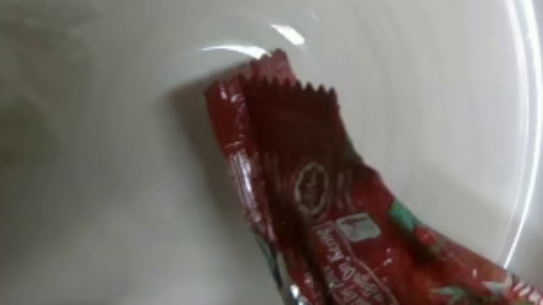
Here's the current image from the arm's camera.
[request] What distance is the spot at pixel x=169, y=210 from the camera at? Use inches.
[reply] 4.6 inches.
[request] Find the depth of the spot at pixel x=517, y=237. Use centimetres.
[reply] 13.4 centimetres.
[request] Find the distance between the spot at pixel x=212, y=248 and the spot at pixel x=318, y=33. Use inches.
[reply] 1.9 inches.
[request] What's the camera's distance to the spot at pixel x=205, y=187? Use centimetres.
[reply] 11.9 centimetres.
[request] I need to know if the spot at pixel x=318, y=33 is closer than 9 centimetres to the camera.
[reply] No.
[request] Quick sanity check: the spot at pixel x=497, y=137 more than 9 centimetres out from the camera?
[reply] Yes.
